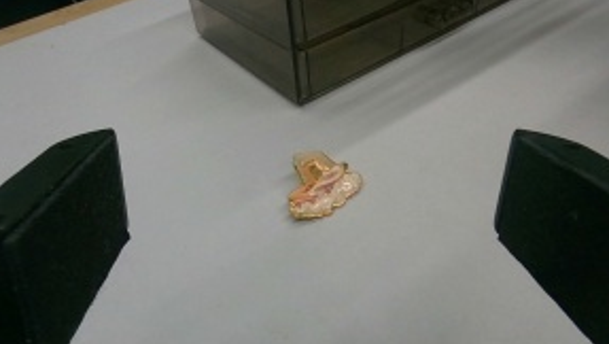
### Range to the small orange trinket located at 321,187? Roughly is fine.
About 21cm.

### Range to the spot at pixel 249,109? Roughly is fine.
About 28cm.

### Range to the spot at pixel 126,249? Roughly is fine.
About 20cm.

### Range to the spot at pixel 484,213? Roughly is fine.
About 20cm.

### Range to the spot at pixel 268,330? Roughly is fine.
About 17cm.

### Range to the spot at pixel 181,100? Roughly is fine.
About 29cm.

